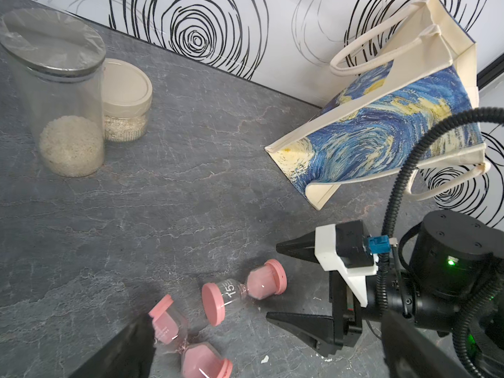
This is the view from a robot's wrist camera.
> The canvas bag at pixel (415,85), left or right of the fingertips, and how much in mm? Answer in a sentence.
Measured left/right from the fingertips, the canvas bag sits 190 millimeters right.
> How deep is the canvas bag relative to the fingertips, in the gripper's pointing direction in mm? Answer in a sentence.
Projected onto the approach axis, the distance from the fingertips to the canvas bag comes to 266 millimeters.
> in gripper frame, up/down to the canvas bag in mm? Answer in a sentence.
Looking through the wrist camera, the vertical separation between the gripper's forward line and the canvas bag is 51 millimeters up.
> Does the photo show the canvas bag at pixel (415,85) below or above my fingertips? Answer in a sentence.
In the photo, the canvas bag at pixel (415,85) is above the fingertips.
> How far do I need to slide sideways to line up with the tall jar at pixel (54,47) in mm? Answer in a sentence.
The side offset from the fingertips to the tall jar at pixel (54,47) works out to 172 millimeters left.
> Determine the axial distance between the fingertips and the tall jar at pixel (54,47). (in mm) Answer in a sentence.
The fingertips would come level with the tall jar at pixel (54,47) after a forward move of 160 millimeters.
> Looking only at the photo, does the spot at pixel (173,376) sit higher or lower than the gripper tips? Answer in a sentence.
The spot at pixel (173,376) is lower in the photo.
